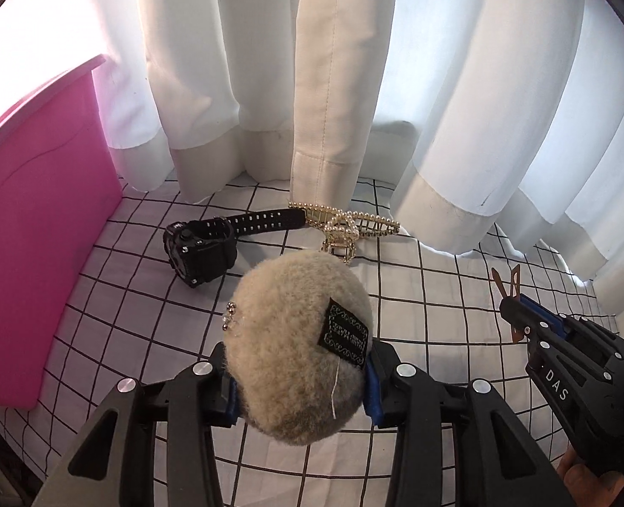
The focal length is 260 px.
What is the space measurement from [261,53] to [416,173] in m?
0.181

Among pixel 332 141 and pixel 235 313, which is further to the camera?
pixel 332 141

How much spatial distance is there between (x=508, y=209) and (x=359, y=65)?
0.918ft

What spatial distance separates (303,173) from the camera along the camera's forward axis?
23.8 centimetres

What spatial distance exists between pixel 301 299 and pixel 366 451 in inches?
6.11

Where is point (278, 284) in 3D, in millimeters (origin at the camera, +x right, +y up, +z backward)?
(-11, -10, -87)

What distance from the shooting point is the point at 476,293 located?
0.793ft

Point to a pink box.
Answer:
(28, 233)

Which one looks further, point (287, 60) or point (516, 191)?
point (516, 191)

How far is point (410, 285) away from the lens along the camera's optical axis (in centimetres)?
24.0

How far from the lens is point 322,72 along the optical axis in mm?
157

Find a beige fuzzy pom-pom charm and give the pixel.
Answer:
(301, 344)

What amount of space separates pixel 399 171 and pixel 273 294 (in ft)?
0.915

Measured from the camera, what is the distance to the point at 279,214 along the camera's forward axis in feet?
0.827

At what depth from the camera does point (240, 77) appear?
195mm

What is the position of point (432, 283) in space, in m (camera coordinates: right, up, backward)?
(0.122, -0.030, -0.244)

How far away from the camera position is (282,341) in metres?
0.078

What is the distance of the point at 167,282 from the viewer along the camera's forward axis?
8.39 inches

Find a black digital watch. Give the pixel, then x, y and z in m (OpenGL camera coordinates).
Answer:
(207, 246), at (-0.077, 0.005, -0.183)

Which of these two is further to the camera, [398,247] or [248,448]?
[398,247]
